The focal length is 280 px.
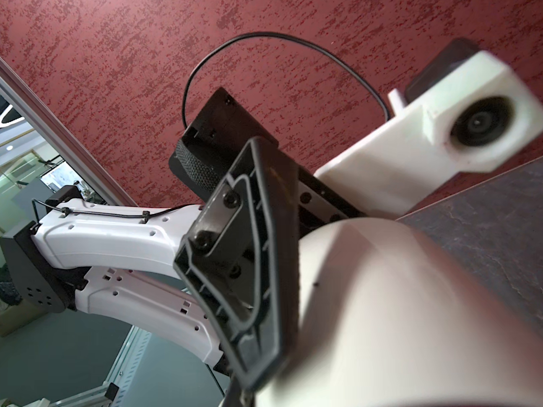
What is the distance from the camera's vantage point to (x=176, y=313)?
34.8 cm

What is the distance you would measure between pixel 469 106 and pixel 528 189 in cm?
48.6

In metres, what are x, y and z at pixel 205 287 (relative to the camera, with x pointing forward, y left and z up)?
(0.098, 0.024, -0.028)

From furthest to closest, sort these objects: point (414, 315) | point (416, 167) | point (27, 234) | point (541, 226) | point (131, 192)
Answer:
point (131, 192) > point (541, 226) > point (27, 234) > point (416, 167) > point (414, 315)

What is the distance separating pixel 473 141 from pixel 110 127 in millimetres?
626

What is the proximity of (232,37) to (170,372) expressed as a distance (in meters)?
0.643

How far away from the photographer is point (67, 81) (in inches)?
20.96

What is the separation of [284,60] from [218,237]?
1.494 ft

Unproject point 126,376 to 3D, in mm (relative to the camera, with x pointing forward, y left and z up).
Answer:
(679, 368, -409)

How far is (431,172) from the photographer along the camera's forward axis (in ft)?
0.446

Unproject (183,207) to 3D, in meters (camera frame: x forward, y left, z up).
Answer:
(0.294, 0.093, -0.004)

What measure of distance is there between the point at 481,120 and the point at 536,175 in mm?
502

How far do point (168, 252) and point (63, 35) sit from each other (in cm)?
48.9

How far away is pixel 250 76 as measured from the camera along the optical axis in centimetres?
51.3

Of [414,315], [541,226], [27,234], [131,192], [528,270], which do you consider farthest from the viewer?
[131,192]

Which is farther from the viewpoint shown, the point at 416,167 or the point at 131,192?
the point at 131,192

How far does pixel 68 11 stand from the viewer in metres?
0.476

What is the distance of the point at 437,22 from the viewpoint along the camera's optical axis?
1.523ft

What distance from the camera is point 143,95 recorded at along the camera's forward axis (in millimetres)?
538

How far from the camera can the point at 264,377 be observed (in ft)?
0.196

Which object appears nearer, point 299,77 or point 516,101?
point 516,101

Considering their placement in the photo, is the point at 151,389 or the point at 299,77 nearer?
the point at 299,77

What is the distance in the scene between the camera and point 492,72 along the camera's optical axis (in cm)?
10.5
